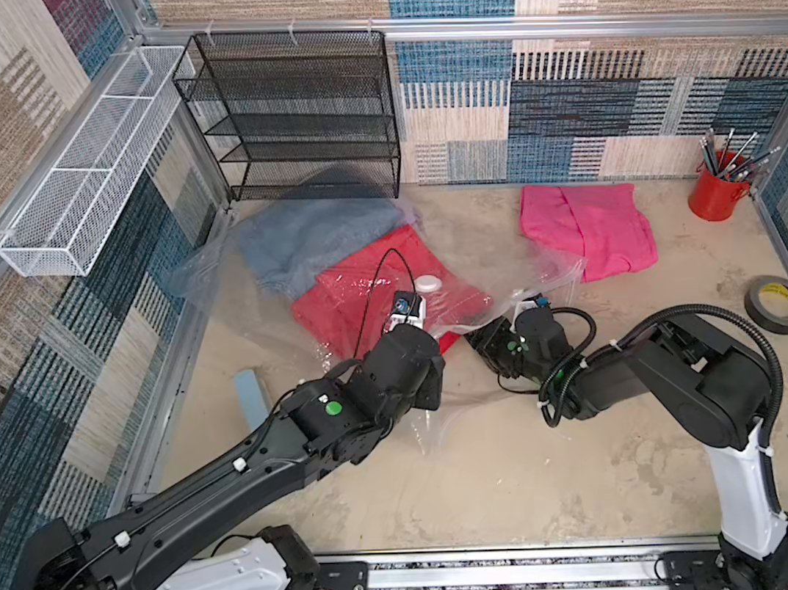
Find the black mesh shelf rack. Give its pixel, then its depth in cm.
(283, 114), 111.5 cm
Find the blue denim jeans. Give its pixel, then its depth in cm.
(289, 242), 105.0 cm
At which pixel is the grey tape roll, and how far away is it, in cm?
(776, 297), 103.4 cm
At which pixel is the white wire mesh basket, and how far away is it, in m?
(68, 219), 0.724 m
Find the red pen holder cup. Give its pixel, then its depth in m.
(723, 179), 1.073 m
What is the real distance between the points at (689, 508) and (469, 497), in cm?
32.3
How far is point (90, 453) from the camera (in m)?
0.82
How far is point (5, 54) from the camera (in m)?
0.69
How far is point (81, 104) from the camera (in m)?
0.81
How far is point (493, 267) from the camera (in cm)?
107.9
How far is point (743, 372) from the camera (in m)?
0.56
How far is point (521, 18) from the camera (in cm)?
96.7
